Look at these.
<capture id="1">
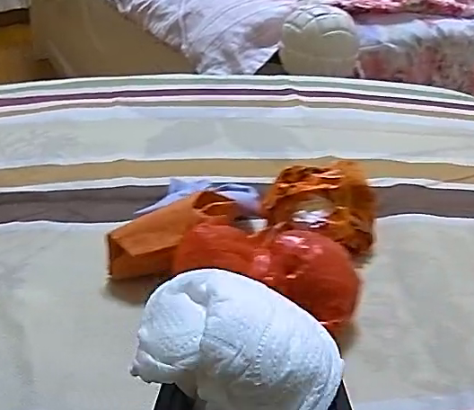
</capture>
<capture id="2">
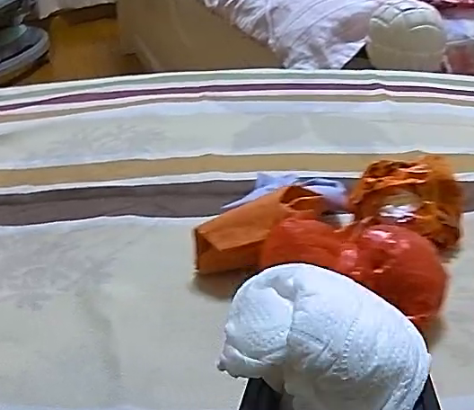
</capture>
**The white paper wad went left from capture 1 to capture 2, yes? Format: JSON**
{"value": "no"}

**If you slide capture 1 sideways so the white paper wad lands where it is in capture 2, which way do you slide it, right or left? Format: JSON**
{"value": "right"}

